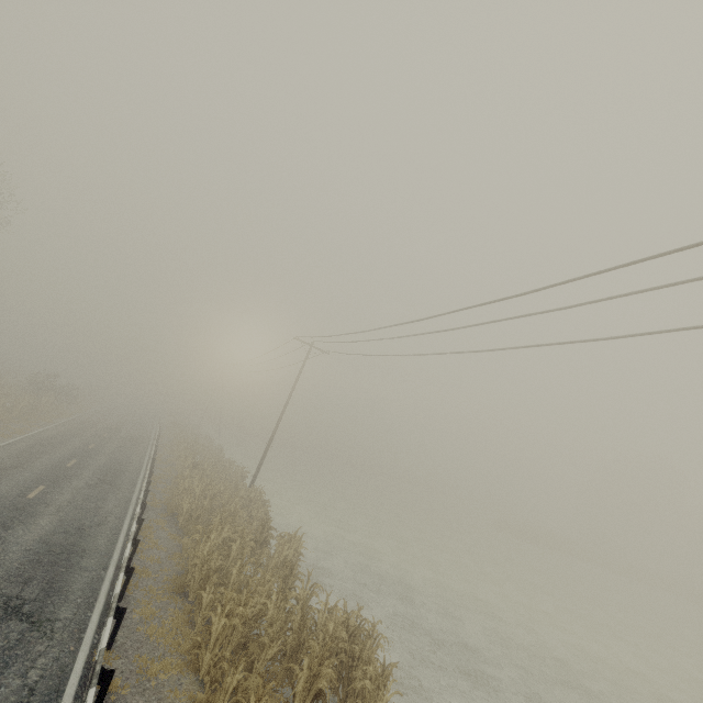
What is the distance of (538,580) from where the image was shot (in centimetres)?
3162

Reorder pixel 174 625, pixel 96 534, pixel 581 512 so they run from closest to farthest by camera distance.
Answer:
pixel 174 625 → pixel 96 534 → pixel 581 512

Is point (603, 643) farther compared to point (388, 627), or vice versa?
point (603, 643)

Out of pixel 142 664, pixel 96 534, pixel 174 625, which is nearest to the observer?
pixel 142 664

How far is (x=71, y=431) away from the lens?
91.5 feet

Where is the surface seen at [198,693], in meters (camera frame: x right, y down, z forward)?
(-3.19, 7.12, 7.31)

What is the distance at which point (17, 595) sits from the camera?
8508 millimetres

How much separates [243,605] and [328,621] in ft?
7.75

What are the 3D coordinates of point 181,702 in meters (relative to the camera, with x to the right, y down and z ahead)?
(-3.55, 7.34, 7.35)

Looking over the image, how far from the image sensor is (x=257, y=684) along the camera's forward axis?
7.81 meters

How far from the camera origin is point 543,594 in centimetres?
2728

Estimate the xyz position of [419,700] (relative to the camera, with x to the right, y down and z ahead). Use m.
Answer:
(1.97, 10.16, 10.24)

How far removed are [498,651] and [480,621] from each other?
2831 millimetres

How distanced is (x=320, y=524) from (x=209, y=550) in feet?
54.1

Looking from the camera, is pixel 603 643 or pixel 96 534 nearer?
pixel 96 534

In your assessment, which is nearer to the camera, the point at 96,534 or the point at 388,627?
the point at 96,534

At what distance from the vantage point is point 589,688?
1436cm

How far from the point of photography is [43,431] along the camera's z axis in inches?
998
